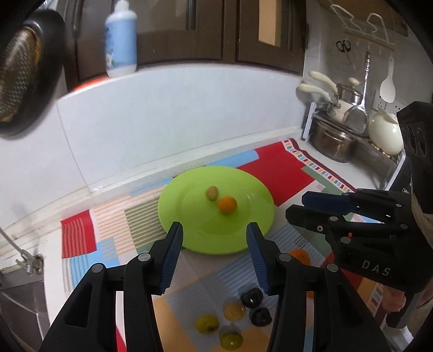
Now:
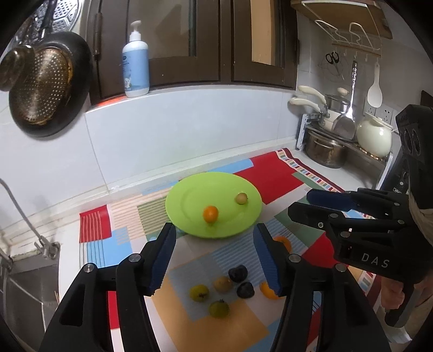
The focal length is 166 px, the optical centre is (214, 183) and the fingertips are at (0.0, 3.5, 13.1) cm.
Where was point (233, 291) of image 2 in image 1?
[246, 318]
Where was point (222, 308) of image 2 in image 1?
[235, 339]
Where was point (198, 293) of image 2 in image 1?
[206, 326]
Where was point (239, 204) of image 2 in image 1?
[245, 204]
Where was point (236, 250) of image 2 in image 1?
[246, 267]
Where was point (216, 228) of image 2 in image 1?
[219, 241]
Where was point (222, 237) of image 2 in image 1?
[227, 253]
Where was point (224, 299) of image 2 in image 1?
[237, 330]
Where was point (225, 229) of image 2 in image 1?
[230, 242]
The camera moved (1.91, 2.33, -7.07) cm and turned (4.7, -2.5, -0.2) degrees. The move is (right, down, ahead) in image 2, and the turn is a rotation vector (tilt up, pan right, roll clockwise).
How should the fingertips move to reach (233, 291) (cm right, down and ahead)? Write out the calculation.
Match in image 1: (246, 318)
Lens distortion: too large to triangulate
Depth ≈ 22.1 cm
Right of the camera ≈ 3.0 cm
Down from the camera ≈ 17.0 cm
Offset = (right, down, depth) - fingertips = (3.0, 17.0, 22.1) - (0.0, 3.5, 13.1) = (3.0, 13.5, 9.0) cm
Would the fingertips close on that exact spot? no
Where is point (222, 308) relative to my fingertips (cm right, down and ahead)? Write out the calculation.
Match in image 1: (235, 339)
Lens distortion: too large to triangulate
Depth ≈ 18.1 cm
Right of the camera ≈ 1.1 cm
Down from the camera ≈ 17.2 cm
Offset = (right, down, depth) - fingertips = (1.1, 17.2, 18.1) - (0.0, 3.5, 13.1) = (1.1, 13.7, 5.0) cm
Would the fingertips close on that exact spot? no
